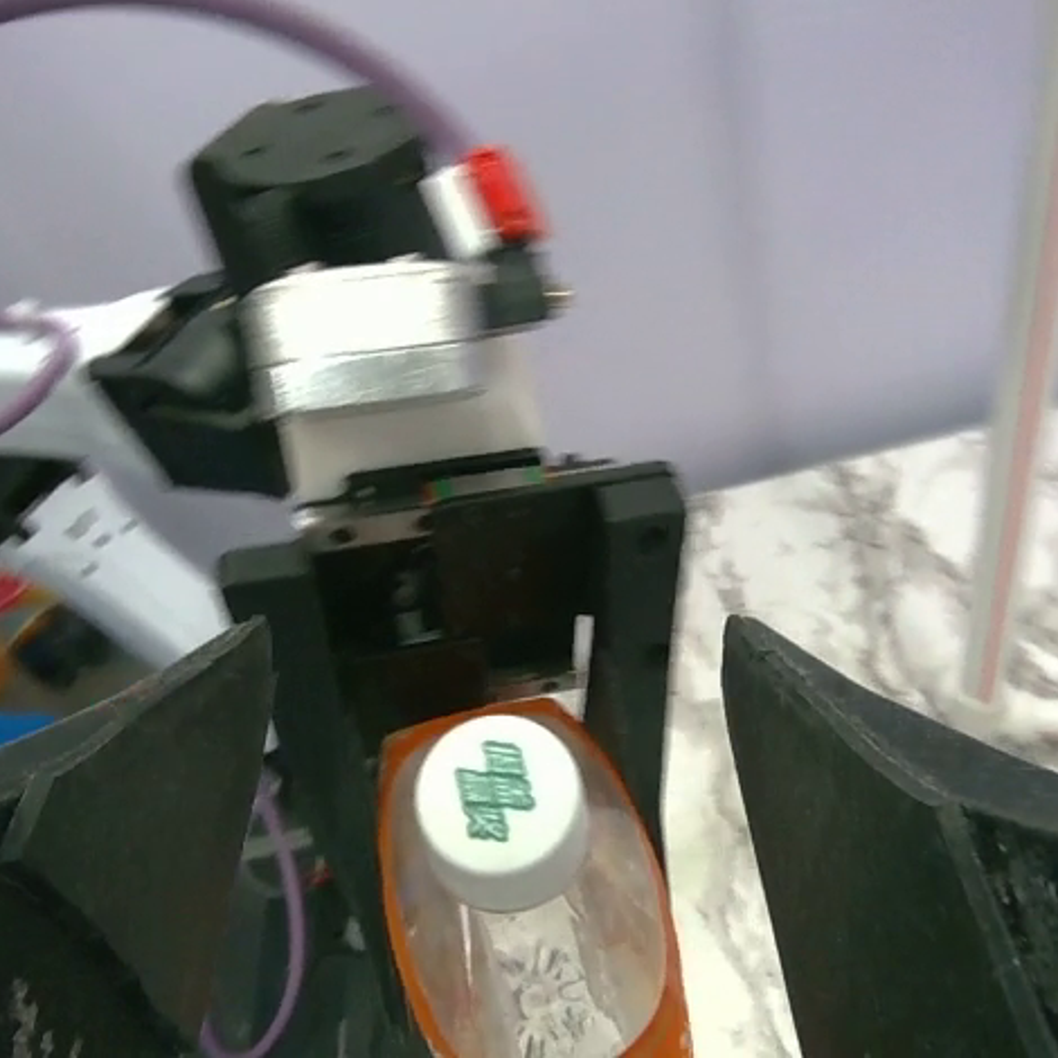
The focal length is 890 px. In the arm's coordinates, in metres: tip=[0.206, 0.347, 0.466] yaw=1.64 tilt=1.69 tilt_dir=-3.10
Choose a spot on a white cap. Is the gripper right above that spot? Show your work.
White cap: at (500, 800)
Spot straight below the gripper: (527, 720)
Error right in the picture ≈ -0.006 m
Error up in the picture ≈ -0.015 m
Picture right, in the arm's axes = (cos(yaw), sin(yaw)) = (cos(1.64), sin(1.64)) = (-0.069, 0.998)
Picture up, in the arm's axes = (-sin(yaw), cos(yaw)) = (-0.998, -0.069)
Move = error right × picture right + error up × picture up = -0.006 × (-0.069, 0.998) + (-0.015) × (-0.998, -0.069) = (0.015, -0.005) m
New position = tip + move = (0.206, 0.347) + (0.015, -0.005) = (0.221, 0.342) m
Distance to move = √(0.015² + (-0.005)²) = 0.016 m
Lined up (within 0.02 m)? 0.016 < 0.02, so yes
